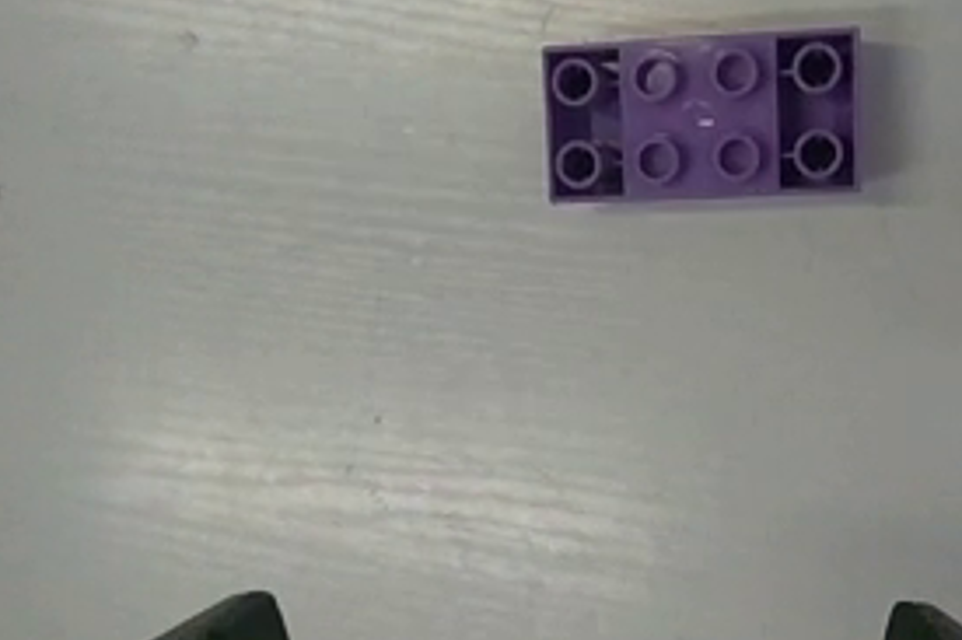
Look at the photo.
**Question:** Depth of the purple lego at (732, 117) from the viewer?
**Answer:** 0.27 metres

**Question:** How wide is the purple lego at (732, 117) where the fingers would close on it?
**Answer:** 0.03 metres

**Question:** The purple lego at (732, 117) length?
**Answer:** 0.06 metres

